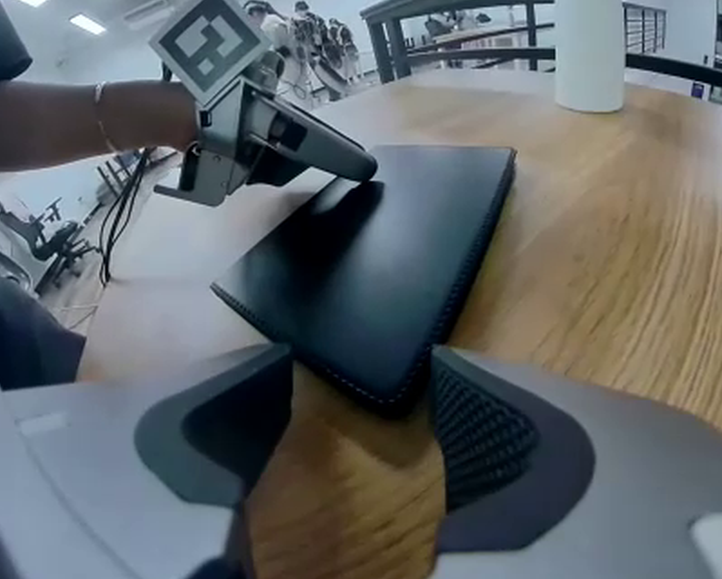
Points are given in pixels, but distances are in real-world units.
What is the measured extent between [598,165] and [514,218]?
10.7cm

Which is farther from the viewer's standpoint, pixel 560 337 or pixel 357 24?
pixel 357 24

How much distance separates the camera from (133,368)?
163 millimetres

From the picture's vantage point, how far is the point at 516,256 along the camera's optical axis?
14.5cm

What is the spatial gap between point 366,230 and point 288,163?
134 mm

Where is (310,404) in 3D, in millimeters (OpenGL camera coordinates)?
(-23, -54, -128)

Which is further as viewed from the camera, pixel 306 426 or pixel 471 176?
pixel 471 176

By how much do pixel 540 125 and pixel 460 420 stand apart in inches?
12.34

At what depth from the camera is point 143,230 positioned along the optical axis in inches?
12.52

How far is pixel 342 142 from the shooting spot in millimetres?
182

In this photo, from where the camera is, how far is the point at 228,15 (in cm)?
10.4

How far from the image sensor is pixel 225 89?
0.431 feet

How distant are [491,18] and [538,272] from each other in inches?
178.60

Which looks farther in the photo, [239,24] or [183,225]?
[183,225]

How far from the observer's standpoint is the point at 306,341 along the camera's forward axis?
127 millimetres

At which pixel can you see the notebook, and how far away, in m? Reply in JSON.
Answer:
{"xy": [380, 250], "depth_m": 0.137}

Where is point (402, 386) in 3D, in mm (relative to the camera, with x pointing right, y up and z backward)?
(17, -40, -112)

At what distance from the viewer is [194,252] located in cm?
24.0
